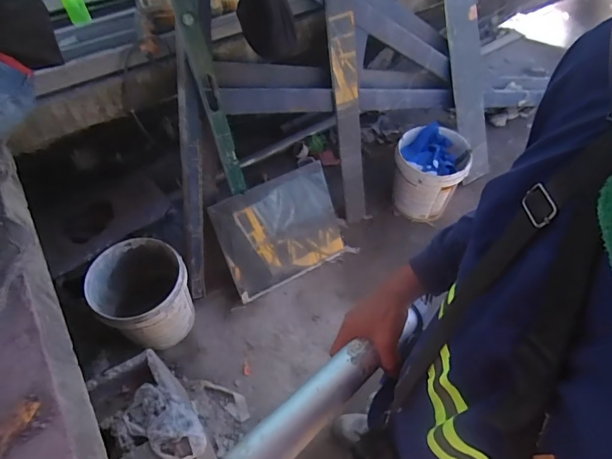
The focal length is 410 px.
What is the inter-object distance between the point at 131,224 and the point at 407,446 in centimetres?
154.9

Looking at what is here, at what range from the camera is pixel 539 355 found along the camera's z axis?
0.778 ft

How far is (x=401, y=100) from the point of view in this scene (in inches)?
66.77

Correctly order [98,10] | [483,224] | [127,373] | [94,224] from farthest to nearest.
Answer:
1. [94,224]
2. [98,10]
3. [127,373]
4. [483,224]

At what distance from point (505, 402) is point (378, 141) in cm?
192.4

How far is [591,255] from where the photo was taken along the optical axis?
21.9 cm

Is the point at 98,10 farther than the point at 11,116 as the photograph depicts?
Yes

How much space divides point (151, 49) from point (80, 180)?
938 mm

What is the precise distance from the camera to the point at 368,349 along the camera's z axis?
0.555m

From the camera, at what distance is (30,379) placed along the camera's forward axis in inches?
27.14

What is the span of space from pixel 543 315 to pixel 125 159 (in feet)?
6.741

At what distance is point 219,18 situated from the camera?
4.298 feet

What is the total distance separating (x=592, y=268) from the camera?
217mm

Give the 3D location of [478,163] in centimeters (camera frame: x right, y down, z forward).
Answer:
(85.9, -33.0, 203.2)

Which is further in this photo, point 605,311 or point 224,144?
point 224,144

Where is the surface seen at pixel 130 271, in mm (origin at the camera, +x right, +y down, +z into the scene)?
(-622, 148, 1478)

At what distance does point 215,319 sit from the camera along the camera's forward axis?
155.5 cm

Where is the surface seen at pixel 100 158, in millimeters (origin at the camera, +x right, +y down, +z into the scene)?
(-934, -324, 1893)

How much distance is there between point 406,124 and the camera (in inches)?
84.36

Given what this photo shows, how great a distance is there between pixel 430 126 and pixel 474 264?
1530mm

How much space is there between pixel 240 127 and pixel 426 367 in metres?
1.857

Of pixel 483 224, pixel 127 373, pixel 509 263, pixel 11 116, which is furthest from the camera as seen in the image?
pixel 127 373

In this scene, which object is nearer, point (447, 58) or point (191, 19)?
point (191, 19)
